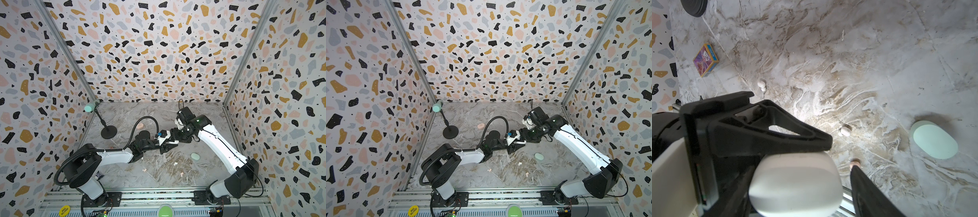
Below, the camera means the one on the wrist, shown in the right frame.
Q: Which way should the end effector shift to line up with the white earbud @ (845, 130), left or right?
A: right
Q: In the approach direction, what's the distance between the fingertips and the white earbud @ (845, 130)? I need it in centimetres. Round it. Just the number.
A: 15
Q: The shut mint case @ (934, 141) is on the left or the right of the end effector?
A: right
